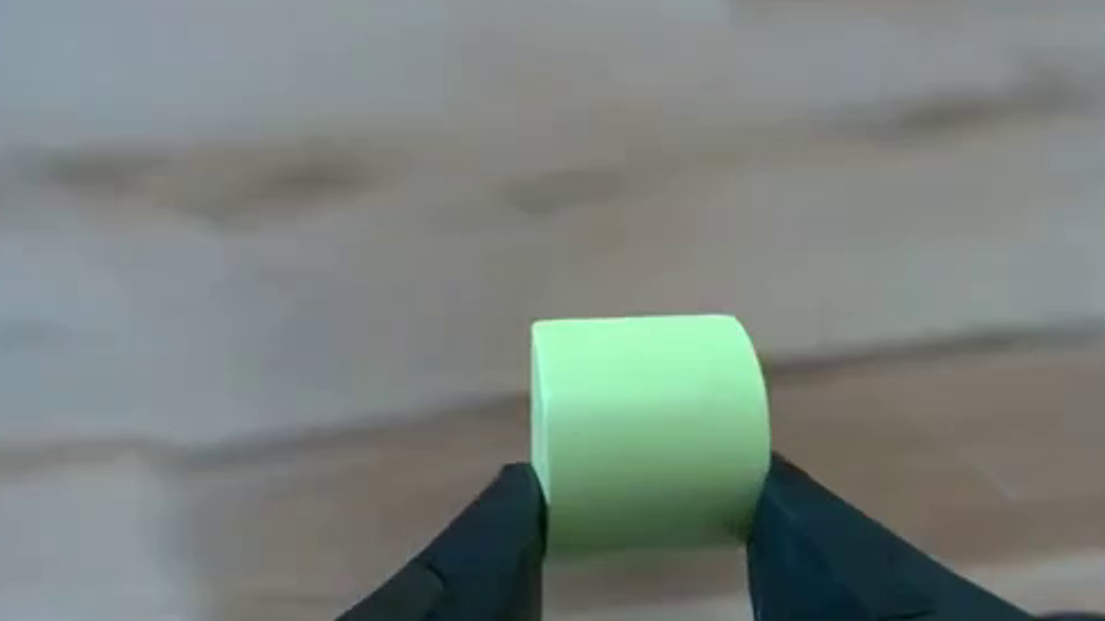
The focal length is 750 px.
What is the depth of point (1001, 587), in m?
0.14
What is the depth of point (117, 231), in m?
0.12
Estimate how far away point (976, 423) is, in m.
0.13
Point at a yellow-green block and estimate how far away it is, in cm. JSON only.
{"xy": [651, 416], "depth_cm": 9.2}
